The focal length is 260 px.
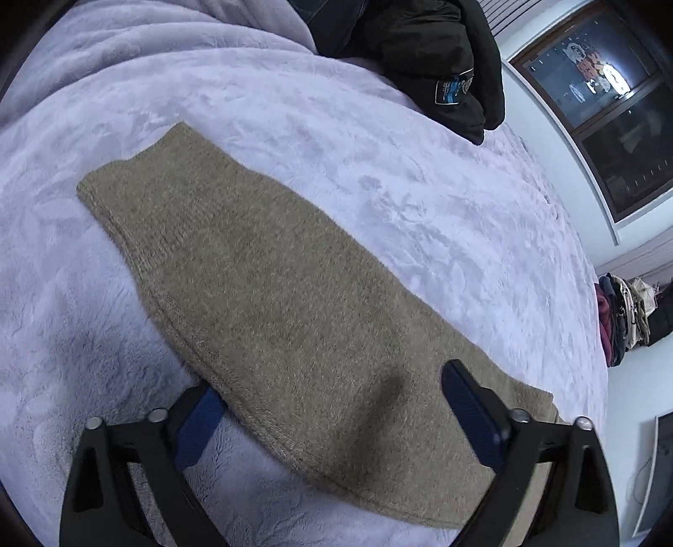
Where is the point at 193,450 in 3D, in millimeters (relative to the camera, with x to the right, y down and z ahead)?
(-47, 53, 62)

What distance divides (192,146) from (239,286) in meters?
0.093

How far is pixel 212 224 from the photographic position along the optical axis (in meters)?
0.113

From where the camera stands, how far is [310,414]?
0.348ft

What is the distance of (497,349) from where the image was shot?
19.4 cm

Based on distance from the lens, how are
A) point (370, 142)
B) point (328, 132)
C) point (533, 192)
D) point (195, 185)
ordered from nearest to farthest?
point (195, 185)
point (328, 132)
point (370, 142)
point (533, 192)

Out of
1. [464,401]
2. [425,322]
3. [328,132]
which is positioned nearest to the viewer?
[464,401]

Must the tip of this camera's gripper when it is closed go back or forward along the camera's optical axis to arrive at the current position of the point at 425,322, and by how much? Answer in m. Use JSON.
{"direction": "forward", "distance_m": 0.031}

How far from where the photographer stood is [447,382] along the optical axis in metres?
0.103

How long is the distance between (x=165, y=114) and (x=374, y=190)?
16.4 cm

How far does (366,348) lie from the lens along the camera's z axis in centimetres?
13.3

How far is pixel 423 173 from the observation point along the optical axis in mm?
238

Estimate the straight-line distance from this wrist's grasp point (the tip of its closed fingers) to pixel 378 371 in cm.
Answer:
2.4

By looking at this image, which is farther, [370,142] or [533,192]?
[533,192]

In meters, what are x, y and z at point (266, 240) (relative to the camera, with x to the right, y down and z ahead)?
(-0.036, -0.023, 0.126)

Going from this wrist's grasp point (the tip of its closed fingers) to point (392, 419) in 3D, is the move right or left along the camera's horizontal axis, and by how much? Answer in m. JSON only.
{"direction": "right", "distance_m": 0.029}

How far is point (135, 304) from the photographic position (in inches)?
3.29

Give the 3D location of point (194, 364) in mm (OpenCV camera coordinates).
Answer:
(-58, 31, 89)

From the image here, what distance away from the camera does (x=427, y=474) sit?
120 mm

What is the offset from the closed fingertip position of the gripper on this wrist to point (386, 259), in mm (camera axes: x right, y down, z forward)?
(31, -51, 34)

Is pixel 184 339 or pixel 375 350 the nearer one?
pixel 184 339

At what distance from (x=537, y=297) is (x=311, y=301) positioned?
320mm

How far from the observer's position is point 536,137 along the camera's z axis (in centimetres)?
111.9

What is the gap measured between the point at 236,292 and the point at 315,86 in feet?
0.768

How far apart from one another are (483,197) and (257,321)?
1.042ft

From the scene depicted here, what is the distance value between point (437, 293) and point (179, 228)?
0.546 ft

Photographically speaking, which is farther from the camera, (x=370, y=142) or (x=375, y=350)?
(x=370, y=142)
